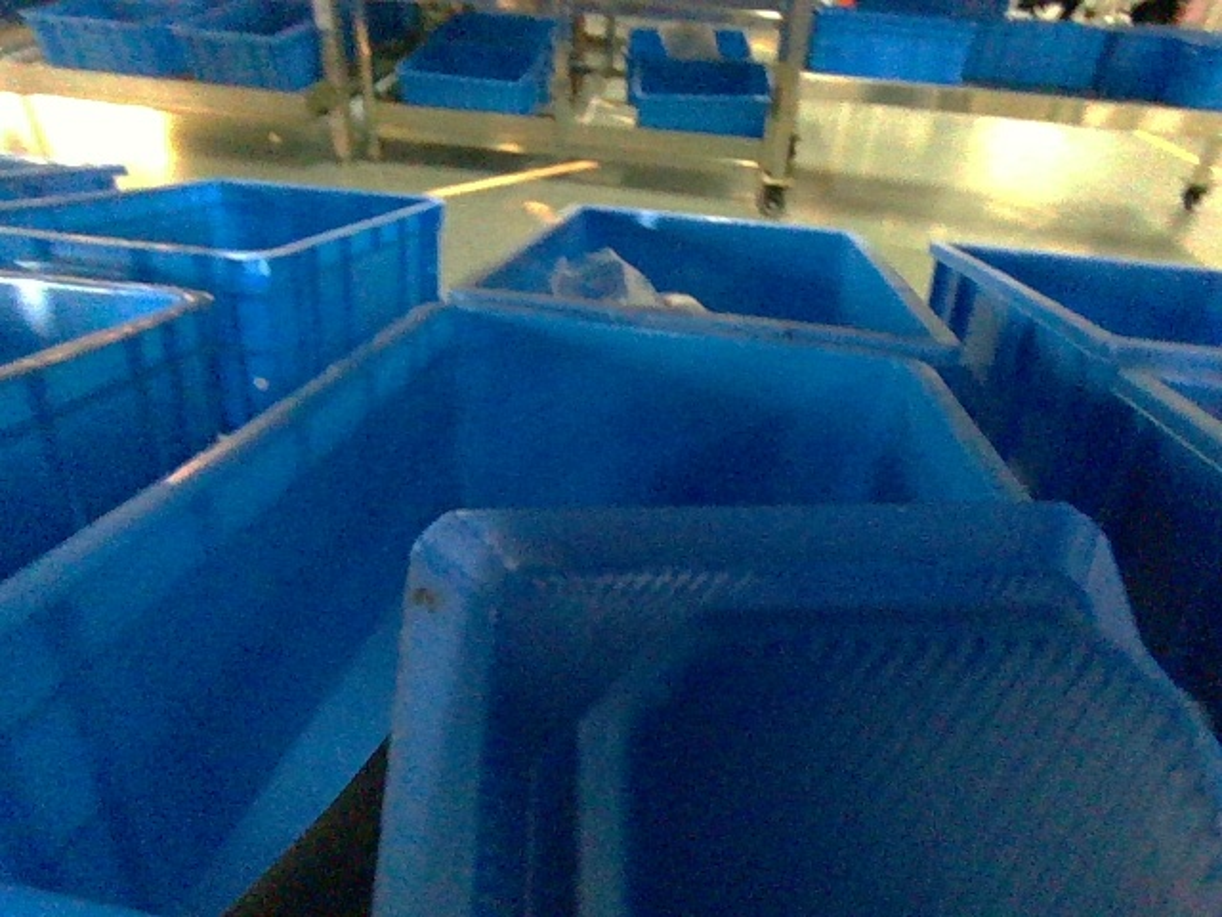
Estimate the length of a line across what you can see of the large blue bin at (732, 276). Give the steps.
Real size: about 34.5 cm
Edges: (521, 249), (920, 301)
Size in the image = sqrt((920 - 521)^2 + (301 - 249)^2) = 402 px
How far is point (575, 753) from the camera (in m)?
0.13
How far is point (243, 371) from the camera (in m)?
0.63
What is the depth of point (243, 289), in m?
0.59
